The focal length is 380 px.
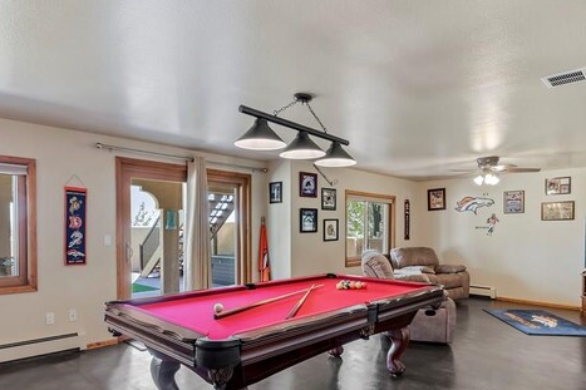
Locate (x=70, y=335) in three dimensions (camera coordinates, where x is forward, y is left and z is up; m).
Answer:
(4.08, 2.38, -1.52)

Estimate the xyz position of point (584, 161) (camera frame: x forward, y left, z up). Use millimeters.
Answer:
(5631, -4385, 501)

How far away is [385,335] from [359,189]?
3051 millimetres

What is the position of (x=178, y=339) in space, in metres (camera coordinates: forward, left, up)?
(1.87, 0.57, -0.72)

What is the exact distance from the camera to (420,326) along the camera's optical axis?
4.27 m

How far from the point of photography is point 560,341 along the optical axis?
14.0ft

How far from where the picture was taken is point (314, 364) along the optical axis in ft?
11.9

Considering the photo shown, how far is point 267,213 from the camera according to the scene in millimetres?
6015

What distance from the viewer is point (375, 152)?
5262 millimetres

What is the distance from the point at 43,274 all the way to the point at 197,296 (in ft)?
6.83

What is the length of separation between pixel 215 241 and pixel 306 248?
145cm

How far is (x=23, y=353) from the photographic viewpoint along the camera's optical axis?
380 centimetres

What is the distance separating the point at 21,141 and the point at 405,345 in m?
4.24

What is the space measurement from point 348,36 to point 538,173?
603 centimetres

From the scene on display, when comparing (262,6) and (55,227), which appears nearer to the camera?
(262,6)

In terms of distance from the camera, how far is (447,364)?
11.7ft

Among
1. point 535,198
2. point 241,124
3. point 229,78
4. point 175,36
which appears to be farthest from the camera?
point 535,198

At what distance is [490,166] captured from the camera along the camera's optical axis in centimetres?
534

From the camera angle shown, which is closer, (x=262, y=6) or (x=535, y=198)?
(x=262, y=6)

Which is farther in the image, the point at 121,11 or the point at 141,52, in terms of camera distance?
the point at 141,52

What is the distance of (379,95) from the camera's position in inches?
120

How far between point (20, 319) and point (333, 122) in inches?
145

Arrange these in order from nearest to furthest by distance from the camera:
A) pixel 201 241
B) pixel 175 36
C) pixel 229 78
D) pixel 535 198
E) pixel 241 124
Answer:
1. pixel 175 36
2. pixel 229 78
3. pixel 241 124
4. pixel 201 241
5. pixel 535 198
